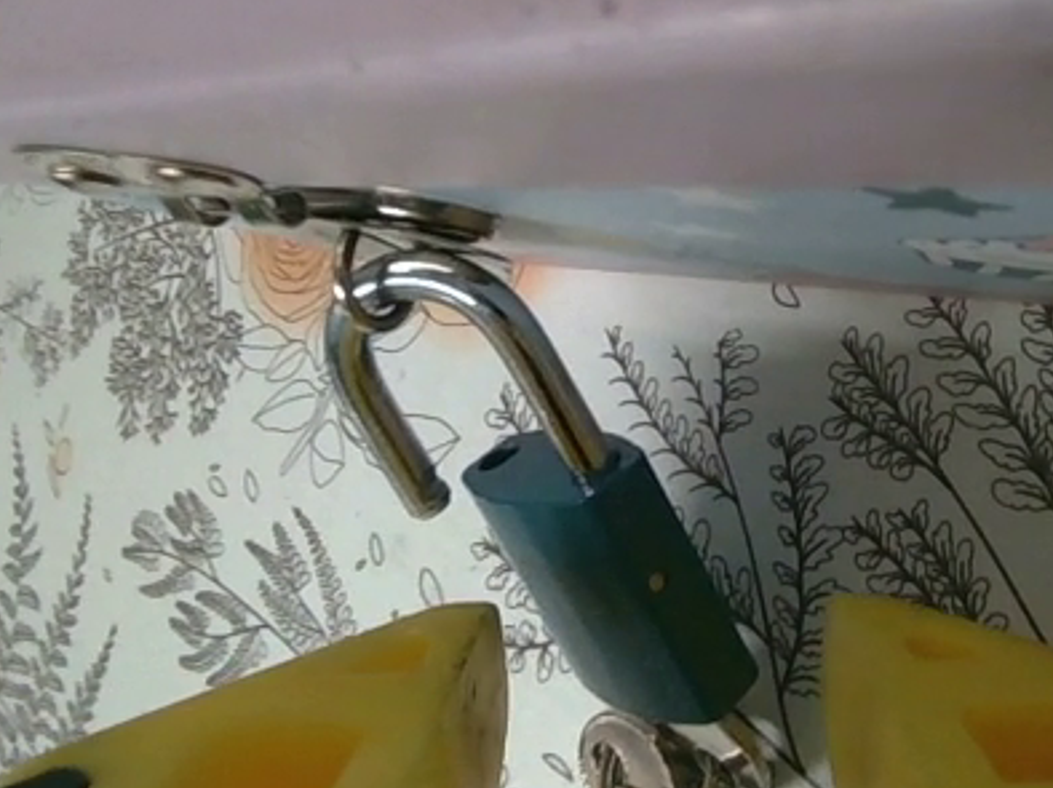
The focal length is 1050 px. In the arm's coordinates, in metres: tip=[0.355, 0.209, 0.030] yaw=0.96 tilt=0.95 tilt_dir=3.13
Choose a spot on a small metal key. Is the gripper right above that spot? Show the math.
Small metal key: at (658, 786)
Spot straight below the gripper: (665, 647)
Error right in the picture ≈ -0.014 m
Error up in the picture ≈ -0.016 m
Picture right, in the arm's axes = (cos(yaw), sin(yaw)) = (cos(0.96), sin(0.96)) = (0.574, 0.819)
Picture up, in the arm's axes = (-sin(yaw), cos(yaw)) = (-0.819, 0.574)
Move = error right * picture right + error up * picture up = -0.014 * (0.574, 0.819) + (-0.016) * (-0.819, 0.574) = (0.005, -0.021) m
New position = tip + move = (0.355, 0.209) + (0.005, -0.021) = (0.360, 0.188) m
Length of the move = sqrt(0.005^2 + (-0.021)^2) = 0.022 m
Lined up (within 0.02 m)? 0.022 >= 0.02, so no
